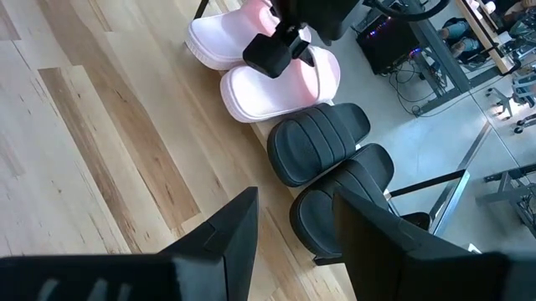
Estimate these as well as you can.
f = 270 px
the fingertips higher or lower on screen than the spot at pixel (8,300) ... higher
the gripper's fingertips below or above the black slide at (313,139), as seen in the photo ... below
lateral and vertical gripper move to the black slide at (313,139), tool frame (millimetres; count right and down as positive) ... (43, 59)
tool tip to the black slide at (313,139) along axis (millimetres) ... 256
